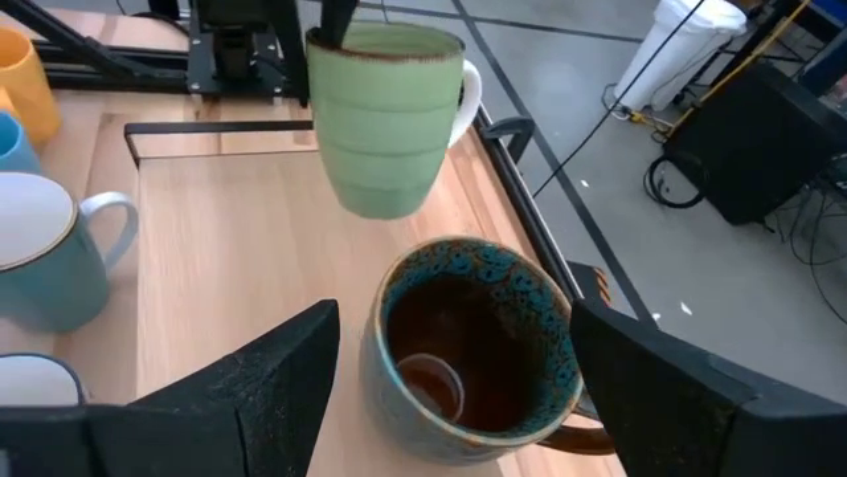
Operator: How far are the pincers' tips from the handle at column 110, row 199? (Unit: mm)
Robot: Roughly 375 mm
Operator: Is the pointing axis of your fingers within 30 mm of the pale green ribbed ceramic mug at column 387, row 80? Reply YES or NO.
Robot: NO
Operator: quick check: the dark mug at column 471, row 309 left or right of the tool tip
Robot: Right
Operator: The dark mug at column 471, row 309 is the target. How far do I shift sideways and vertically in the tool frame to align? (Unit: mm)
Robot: 18 mm to the right, then 69 mm down
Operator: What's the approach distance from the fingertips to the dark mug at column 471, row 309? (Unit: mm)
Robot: Roughly 126 mm
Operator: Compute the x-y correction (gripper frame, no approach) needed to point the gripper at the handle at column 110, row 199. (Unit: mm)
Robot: 274 mm to the left, then 37 mm down
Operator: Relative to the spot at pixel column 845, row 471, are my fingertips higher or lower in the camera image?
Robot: Higher
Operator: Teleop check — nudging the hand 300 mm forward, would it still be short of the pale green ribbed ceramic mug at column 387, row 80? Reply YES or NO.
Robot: NO
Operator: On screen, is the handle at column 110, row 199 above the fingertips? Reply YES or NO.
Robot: YES
